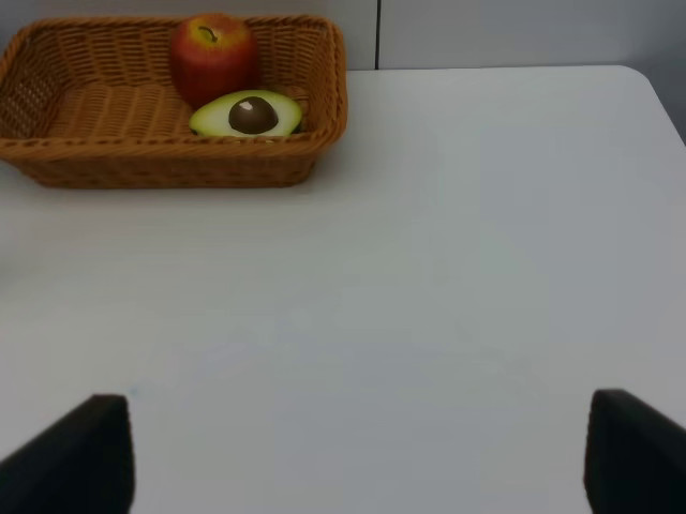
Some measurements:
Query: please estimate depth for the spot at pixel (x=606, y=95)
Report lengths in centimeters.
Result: 63.7
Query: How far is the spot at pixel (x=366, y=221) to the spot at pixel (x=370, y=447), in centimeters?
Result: 19.7
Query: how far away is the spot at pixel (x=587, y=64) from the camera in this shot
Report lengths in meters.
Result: 0.673
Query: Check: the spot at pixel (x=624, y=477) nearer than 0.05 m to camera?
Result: No
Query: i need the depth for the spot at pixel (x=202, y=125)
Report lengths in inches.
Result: 20.7
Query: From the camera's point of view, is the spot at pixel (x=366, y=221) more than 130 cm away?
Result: No
